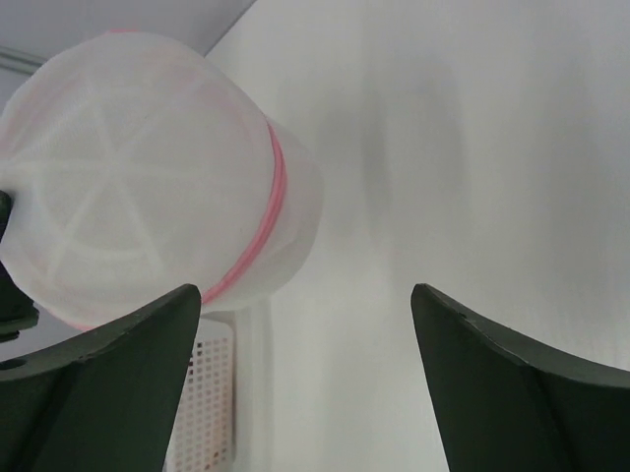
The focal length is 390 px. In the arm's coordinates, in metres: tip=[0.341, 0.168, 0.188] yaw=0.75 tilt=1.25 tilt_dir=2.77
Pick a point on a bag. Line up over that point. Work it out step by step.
Bag: at (148, 177)
Where the gripper would land: (513, 295)
Gap right in the image: about -0.080 m
Gap up in the image: about 0.058 m
Image right, in the arm's axes = (cos(yaw), sin(yaw)) = (cos(0.75), sin(0.75)) = (0.732, 0.682)
Image up, in the arm's axes = (-sin(yaw), cos(yaw)) = (-0.682, 0.732)
Move = gap right * image right + gap up * image up = -0.080 * (0.732, 0.682) + 0.058 * (-0.682, 0.732) = (-0.098, -0.012) m
Goal = tip + move = (0.341, 0.168) + (-0.098, -0.012) = (0.243, 0.156) m
Distance to move = sqrt((-0.098)^2 + (-0.012)^2) = 0.099 m
Lined up already (within 0.02 m)? 0.099 >= 0.02, so no
